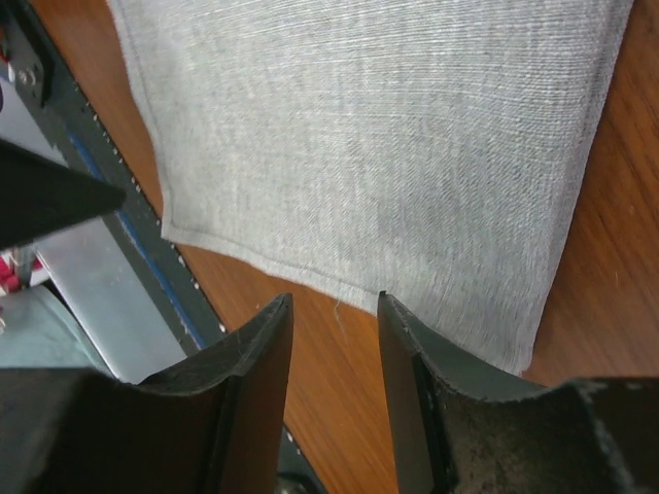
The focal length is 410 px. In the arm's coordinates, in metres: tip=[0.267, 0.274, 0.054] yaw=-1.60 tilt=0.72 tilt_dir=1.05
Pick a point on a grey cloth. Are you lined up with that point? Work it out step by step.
Grey cloth: pixel (365, 148)
Going straight down, the gripper lands at: (395, 252)
Error right in the image ≈ -0.017 m
Error up in the image ≈ 0.044 m
Image right, in the arm's axes = (cos(yaw), sin(yaw)) = (cos(-1.60), sin(-1.60)) = (-0.029, -1.000)
Image up, in the arm's axes = (-sin(yaw), cos(yaw)) = (1.000, -0.029)
Move = error right · image right + error up · image up = -0.017 · (-0.029, -1.000) + 0.044 · (1.000, -0.029) = (0.044, 0.016) m
Goal = tip + move = (0.267, 0.274) + (0.044, 0.016) = (0.311, 0.290) m
Distance to move = √(0.044² + 0.016²) = 0.047 m
Lined up (within 0.02 m)? 0.047 ≥ 0.02, so no
